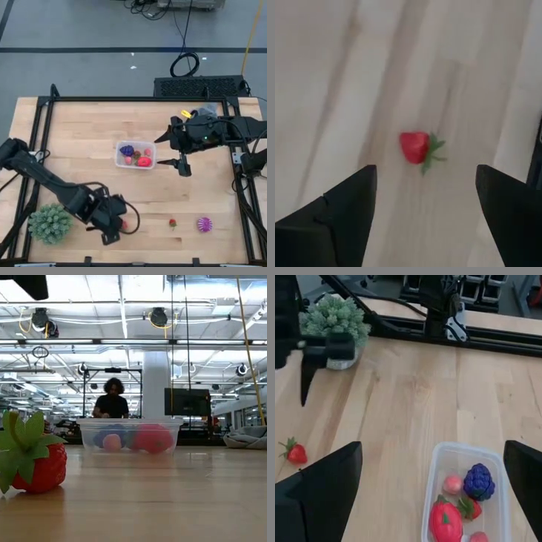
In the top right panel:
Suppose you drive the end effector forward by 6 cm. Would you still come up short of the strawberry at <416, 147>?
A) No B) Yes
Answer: B
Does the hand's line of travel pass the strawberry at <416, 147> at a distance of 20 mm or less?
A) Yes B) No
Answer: B
